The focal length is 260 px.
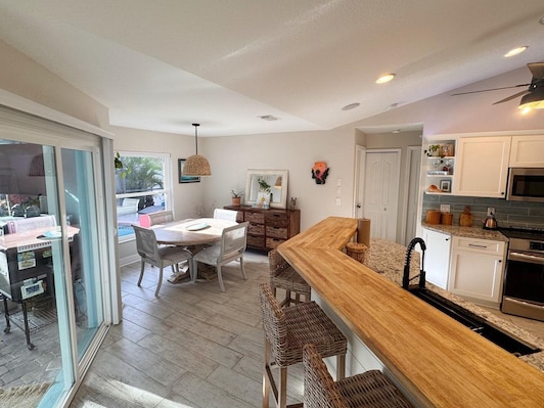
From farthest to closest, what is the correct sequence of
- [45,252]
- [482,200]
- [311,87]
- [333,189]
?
[333,189] > [482,200] > [311,87] > [45,252]

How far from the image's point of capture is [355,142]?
14.5 ft

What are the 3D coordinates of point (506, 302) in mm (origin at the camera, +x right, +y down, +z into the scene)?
(2715, 1126, 3066)

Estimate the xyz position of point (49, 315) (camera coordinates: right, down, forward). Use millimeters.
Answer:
(-1622, 807, 1893)

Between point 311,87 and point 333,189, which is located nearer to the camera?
point 311,87

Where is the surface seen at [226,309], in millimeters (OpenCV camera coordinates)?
(-538, 1231, 3083)

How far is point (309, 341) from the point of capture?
56.0 inches

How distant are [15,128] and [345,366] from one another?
223 cm

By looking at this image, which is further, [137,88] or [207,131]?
[207,131]

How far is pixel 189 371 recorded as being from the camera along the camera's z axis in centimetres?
217

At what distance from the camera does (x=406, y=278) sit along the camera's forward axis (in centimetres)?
156

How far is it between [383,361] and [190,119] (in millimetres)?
3298

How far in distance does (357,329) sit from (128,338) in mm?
2443

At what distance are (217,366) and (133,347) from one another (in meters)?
0.85

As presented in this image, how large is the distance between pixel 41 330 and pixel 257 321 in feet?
6.00

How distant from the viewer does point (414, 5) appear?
135cm

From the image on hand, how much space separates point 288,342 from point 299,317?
8.4 inches

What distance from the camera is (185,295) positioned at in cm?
342

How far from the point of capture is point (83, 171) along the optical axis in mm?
2289

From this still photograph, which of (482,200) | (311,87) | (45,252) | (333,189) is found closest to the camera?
(45,252)

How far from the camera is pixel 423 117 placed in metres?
3.78

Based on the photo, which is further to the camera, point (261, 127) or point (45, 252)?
point (261, 127)

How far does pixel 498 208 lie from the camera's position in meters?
3.51
